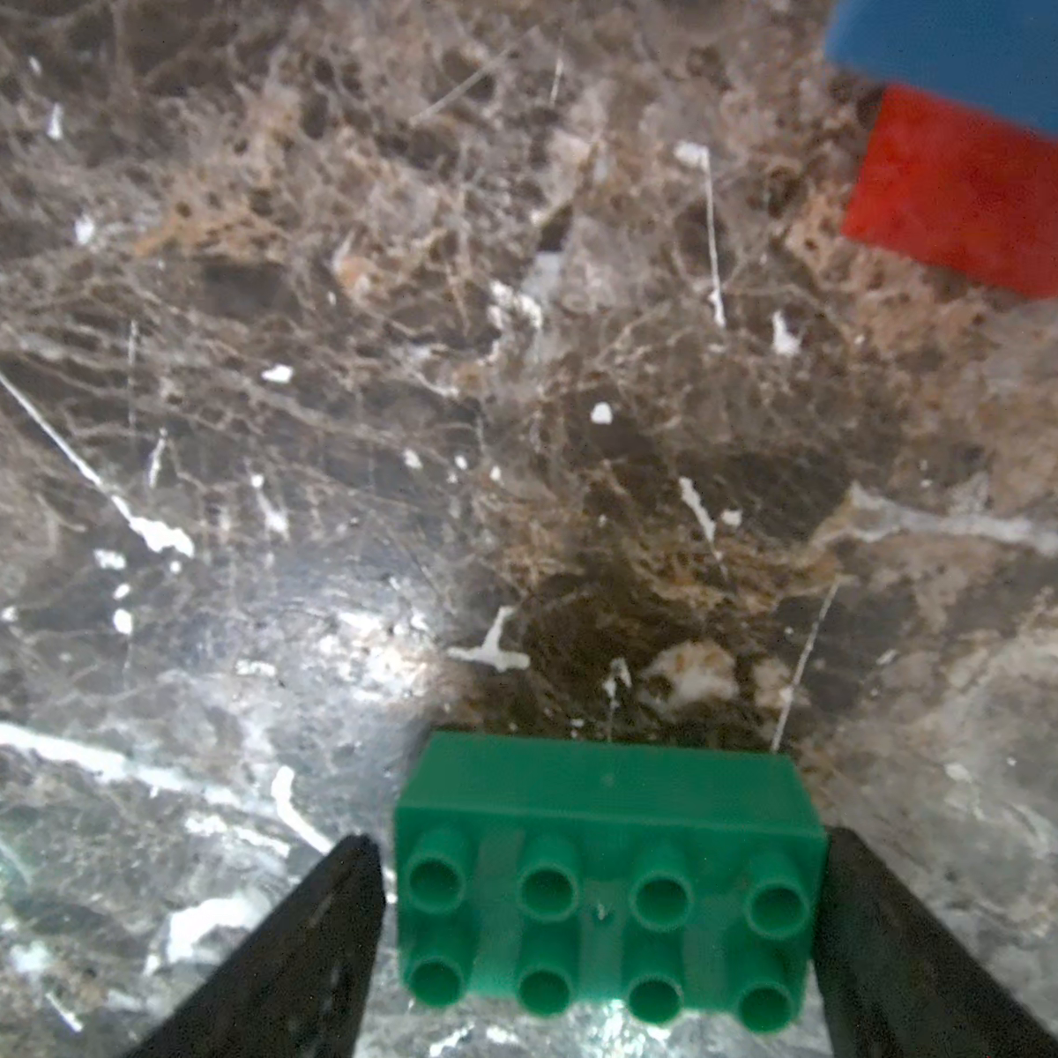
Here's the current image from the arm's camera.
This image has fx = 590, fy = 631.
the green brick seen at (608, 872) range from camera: 9 cm
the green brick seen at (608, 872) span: 6 cm
